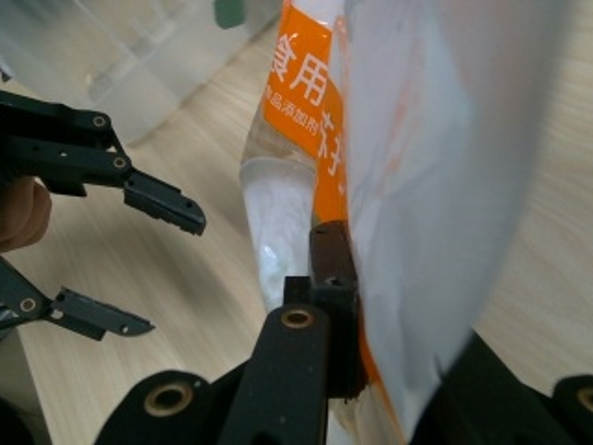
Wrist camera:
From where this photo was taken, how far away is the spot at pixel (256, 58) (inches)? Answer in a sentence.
The spot at pixel (256, 58) sits 12.3 inches from the camera.
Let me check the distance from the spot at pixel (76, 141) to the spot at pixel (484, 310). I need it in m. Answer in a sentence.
The actual distance between the spot at pixel (76, 141) and the spot at pixel (484, 310) is close to 0.206 meters.
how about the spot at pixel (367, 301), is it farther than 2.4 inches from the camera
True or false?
True
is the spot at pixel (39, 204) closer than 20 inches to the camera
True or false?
True
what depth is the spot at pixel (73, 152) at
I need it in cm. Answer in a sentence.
The camera sees the spot at pixel (73, 152) at a depth of 18.3 centimeters.
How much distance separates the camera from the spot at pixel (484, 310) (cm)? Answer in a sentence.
In camera coordinates, the spot at pixel (484, 310) has a depth of 17.6 centimeters.
